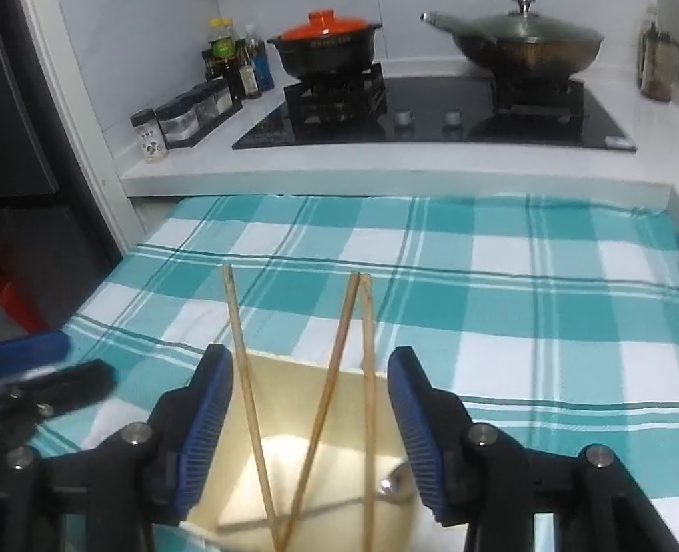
The point at <9, 358> appears at a camera distance of 6.2 inches.
From where the picture was taken, the point at <639, 79> is about 29.5 inches away.
The camera sees the point at <387, 469> at a depth of 11.9 inches.
Relative to the camera, the point at <104, 332> sits at a depth of 19.1 inches.
In this image, the depth of the point at <14, 231> is roughly 39.4 inches.
The camera is separated from the point at <187, 336> by 18.2 inches.
